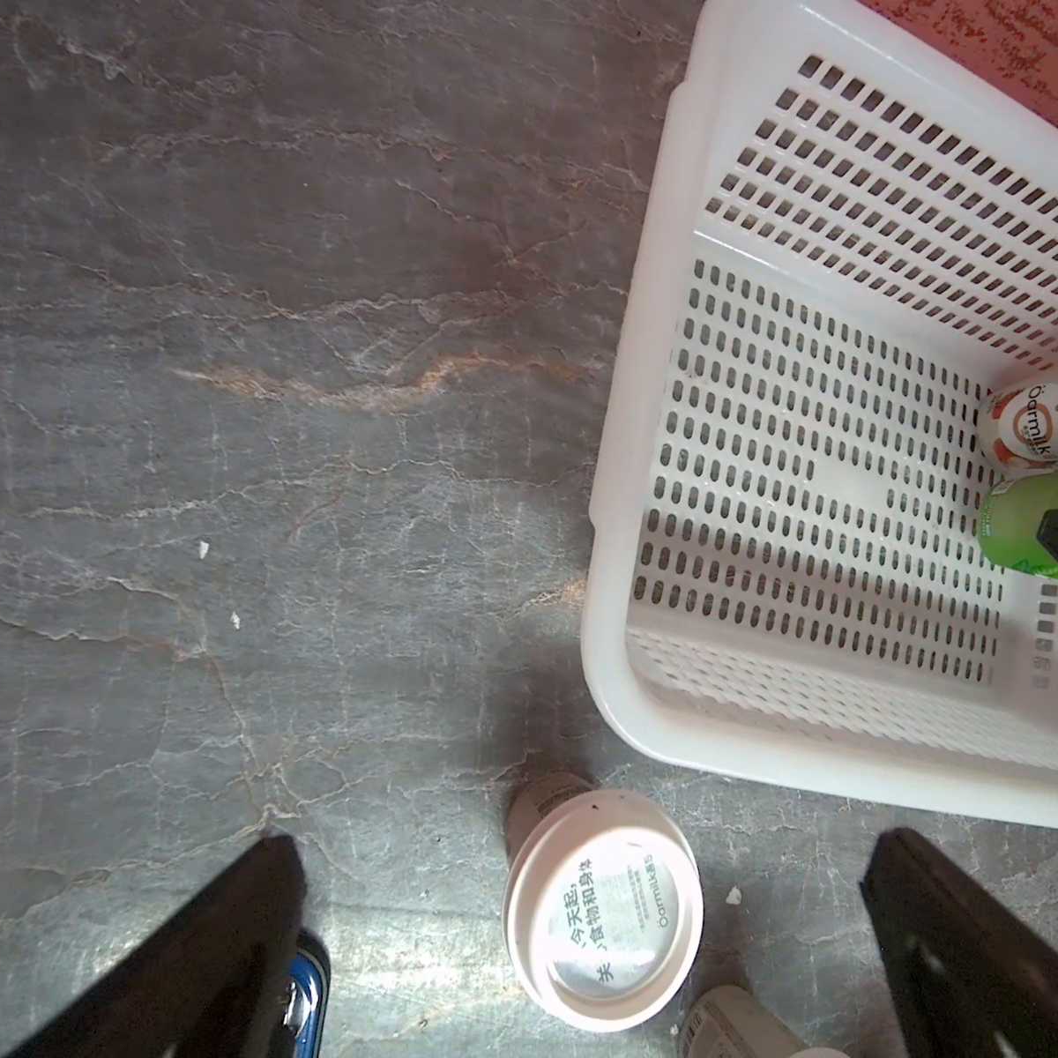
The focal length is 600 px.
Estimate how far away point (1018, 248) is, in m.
0.297
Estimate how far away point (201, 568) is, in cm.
23.5
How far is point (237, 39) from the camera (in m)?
0.250
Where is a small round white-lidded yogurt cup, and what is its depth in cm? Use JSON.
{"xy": [601, 894], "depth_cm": 21.3}
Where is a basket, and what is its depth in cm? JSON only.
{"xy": [889, 244], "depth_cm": 30.3}
